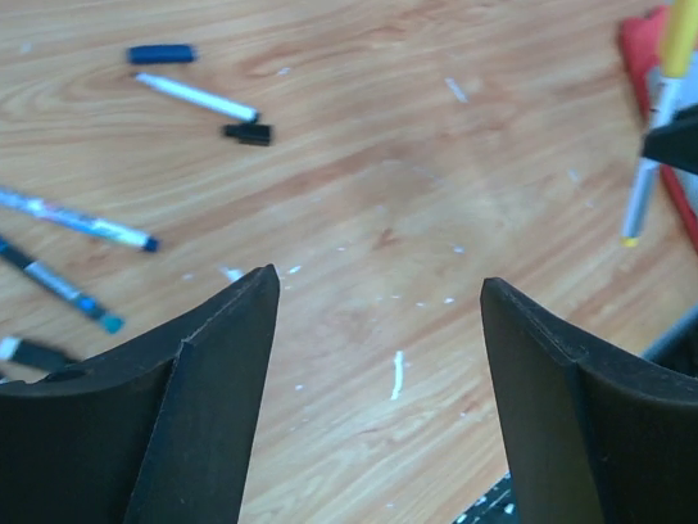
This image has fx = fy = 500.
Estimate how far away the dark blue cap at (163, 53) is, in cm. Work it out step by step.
Physical size ≈ 4.5 cm
Edge pixels: (126, 55), (196, 52)
Apparent size = √((196 − 126)² + (55 − 52)²) = 70 px
Distance from the camera = focal length × physical size ÷ apparent size = 500 × 4.5 ÷ 70 = 32.1 cm
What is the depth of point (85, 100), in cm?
31.8
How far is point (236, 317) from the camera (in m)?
0.110
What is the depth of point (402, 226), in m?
0.392
